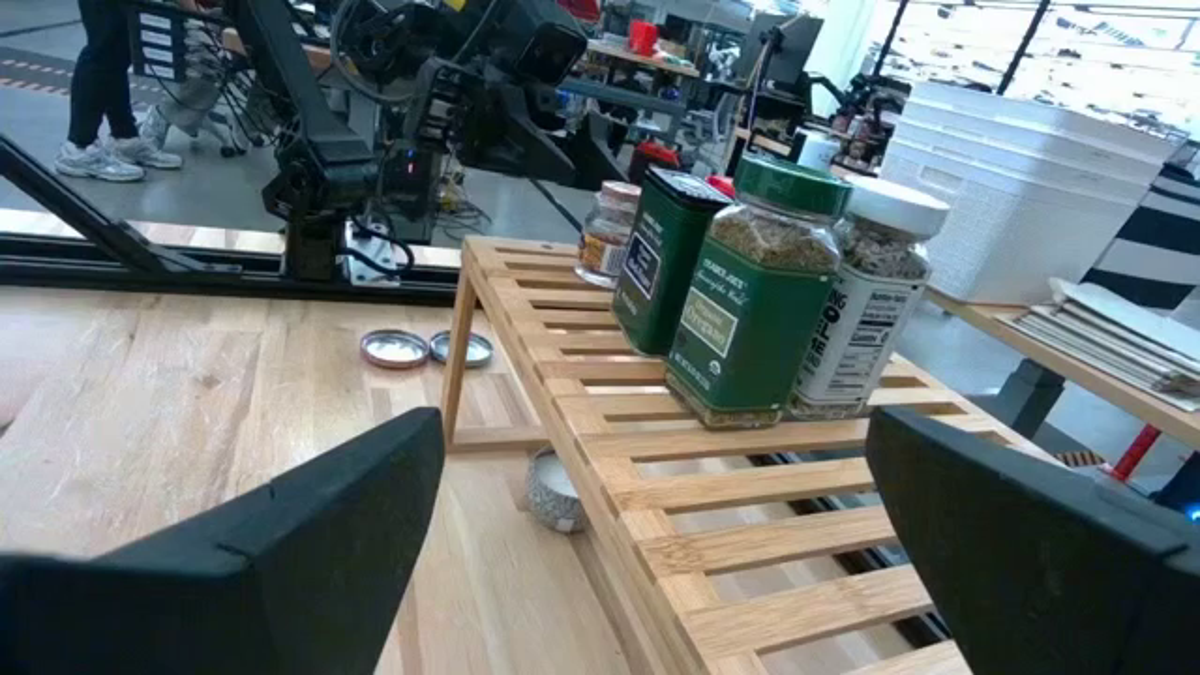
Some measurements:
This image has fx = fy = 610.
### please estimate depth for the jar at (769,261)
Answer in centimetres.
22.7 centimetres

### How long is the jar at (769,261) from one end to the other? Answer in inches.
4.2 inches

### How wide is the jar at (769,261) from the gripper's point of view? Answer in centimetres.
5.2 centimetres

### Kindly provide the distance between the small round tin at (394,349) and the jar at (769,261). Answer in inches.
16.8 inches

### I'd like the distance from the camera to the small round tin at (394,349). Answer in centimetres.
56.9 centimetres

